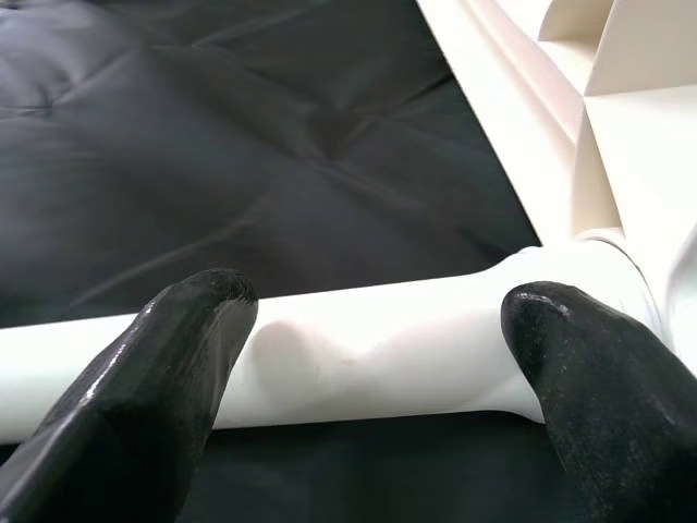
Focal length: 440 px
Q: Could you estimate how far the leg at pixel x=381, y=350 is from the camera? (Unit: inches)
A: approx. 4.2 inches
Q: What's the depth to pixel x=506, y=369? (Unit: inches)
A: approx. 4.1 inches
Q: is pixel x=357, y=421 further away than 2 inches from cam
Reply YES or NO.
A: YES
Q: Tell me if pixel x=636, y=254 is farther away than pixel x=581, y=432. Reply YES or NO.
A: YES
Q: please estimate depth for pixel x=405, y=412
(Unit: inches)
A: approx. 4.4 inches
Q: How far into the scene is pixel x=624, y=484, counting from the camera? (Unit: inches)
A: approx. 2.4 inches
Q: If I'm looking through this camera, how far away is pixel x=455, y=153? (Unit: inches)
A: approx. 8.0 inches
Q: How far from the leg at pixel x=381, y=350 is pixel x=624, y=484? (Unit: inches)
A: approx. 2.2 inches
